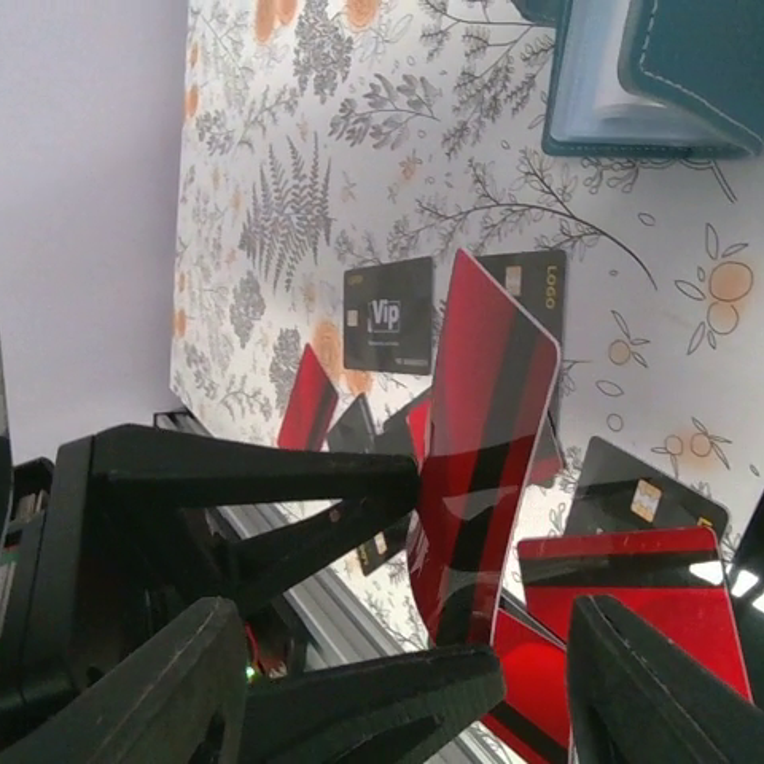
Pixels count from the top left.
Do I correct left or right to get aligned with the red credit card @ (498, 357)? right
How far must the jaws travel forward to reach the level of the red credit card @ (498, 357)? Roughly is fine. about 2 inches
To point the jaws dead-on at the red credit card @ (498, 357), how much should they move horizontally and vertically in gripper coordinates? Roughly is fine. right: 1 inch, up: 1 inch
